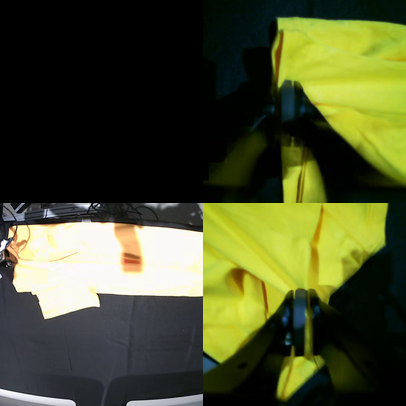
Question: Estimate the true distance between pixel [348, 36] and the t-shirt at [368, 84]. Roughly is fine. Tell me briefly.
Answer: Approximately 5 cm.

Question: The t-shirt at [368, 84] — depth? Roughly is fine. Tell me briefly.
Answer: 15 cm, roughly.

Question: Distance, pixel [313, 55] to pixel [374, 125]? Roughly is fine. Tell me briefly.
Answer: 9 cm or so.

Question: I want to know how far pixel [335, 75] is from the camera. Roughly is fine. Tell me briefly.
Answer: Around 15 cm.

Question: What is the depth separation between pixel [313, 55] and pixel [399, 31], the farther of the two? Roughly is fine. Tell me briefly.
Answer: Pixel [399, 31] is farther by 3 cm.

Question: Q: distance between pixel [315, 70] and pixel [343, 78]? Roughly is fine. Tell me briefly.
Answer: Around 3 cm, point to point.

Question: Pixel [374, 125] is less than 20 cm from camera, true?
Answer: yes

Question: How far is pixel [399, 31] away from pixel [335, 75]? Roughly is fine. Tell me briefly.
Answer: Around 9 cm, point to point.

